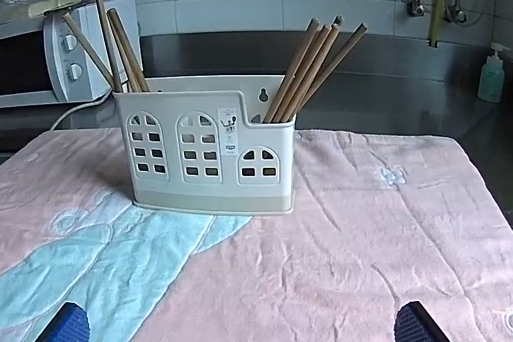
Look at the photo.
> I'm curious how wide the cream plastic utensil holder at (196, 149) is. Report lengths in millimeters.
189mm
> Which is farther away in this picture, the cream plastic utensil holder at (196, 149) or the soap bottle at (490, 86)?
The soap bottle
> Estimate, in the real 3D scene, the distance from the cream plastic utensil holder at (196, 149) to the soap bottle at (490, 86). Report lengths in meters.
0.883m
